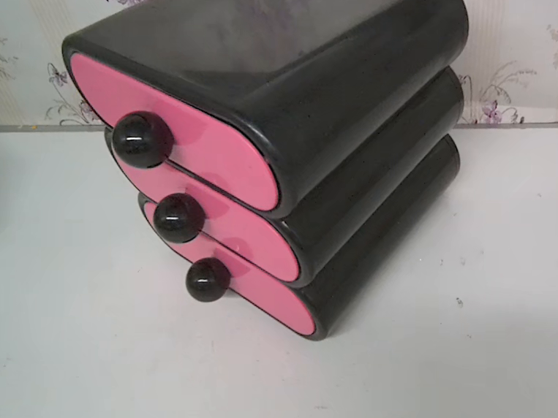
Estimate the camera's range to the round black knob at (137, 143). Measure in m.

0.290 m.

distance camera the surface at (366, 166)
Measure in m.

0.313 m.

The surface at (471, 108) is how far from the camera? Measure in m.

0.525 m.

